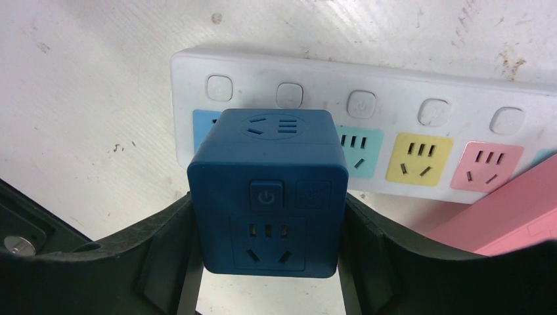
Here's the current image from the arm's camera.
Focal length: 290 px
[request] From where this photo was taken, how far away is the surface at column 488, row 63? Measure in inches.
[reply] 7.0 inches
[request] Is it more than 11 inches from the camera to the surface at column 420, row 189?
[reply] no
[request] I need to know: is the surface at column 284, row 60 over 3.8 inches from the camera?
[reply] yes
[request] What is the distance between the camera and the surface at column 441, row 18? Measure in inches.
[reply] 6.6 inches
[request] What is the distance between the camera and the surface at column 117, row 156? Measure in inches.
[reply] 9.1 inches
[request] Tell me the distance from the camera to the surface at column 291, row 256. Measure in inches.
[reply] 4.7 inches
